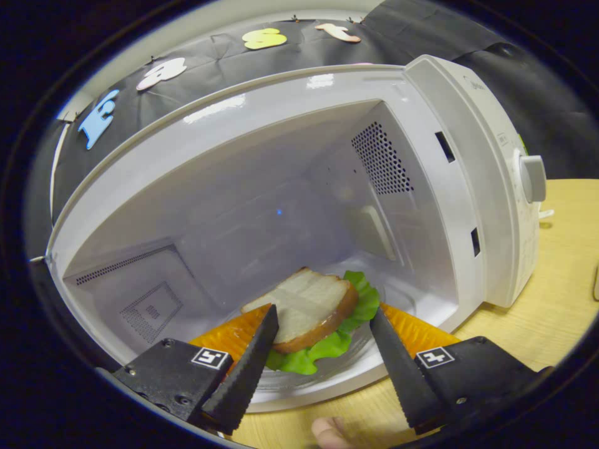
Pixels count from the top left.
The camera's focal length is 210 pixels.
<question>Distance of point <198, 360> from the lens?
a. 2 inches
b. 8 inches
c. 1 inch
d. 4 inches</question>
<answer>a.</answer>
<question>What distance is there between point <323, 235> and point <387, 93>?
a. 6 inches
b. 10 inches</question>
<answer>b.</answer>
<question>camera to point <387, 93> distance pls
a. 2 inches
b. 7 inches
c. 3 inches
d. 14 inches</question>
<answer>c.</answer>
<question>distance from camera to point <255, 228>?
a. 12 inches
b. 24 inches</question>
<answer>a.</answer>
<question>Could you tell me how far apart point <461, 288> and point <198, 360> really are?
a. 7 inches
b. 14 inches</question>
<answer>a.</answer>
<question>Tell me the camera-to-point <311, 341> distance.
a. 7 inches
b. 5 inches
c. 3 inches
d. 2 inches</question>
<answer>b.</answer>
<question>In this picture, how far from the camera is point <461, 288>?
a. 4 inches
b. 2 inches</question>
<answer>a.</answer>
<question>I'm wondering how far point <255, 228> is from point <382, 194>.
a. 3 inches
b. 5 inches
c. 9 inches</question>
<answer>c.</answer>
